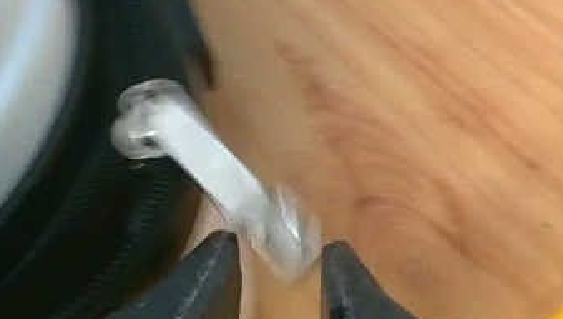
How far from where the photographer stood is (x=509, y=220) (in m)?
0.254

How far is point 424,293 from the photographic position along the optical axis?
0.803ft

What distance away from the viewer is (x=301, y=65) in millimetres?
310

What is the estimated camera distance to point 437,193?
0.869ft

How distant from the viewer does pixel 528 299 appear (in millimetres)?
237

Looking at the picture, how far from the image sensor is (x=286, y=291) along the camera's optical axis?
0.831ft

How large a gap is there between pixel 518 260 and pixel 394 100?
8.3 cm

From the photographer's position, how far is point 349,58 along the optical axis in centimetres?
30.7

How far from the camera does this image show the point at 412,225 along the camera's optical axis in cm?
25.9

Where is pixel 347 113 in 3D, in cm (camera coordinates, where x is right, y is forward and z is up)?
(2.8, 29.2, 1.9)

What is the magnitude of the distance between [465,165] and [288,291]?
83mm

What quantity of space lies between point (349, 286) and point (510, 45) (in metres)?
0.216

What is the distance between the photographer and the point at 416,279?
0.248 metres

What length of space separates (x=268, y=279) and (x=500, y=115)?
0.112m

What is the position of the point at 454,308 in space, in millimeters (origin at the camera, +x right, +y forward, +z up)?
(59, 240, -51)

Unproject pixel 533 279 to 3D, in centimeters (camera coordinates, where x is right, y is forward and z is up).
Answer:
(8.7, 24.1, -4.1)

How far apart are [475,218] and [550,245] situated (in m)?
0.027
